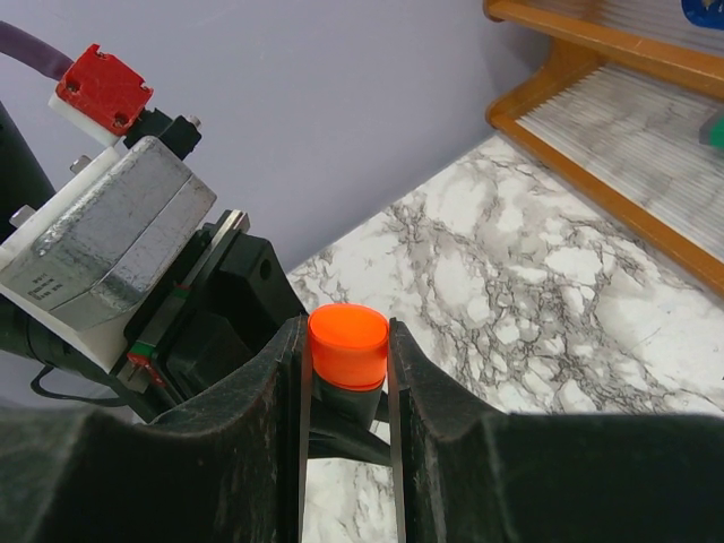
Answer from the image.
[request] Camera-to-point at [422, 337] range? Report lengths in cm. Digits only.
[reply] 46.8
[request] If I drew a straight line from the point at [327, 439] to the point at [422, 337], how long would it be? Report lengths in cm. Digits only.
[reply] 28.8
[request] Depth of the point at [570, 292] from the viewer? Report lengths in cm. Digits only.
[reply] 41.7
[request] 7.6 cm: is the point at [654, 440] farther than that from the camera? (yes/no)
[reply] no
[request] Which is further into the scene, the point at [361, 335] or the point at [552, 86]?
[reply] point at [552, 86]
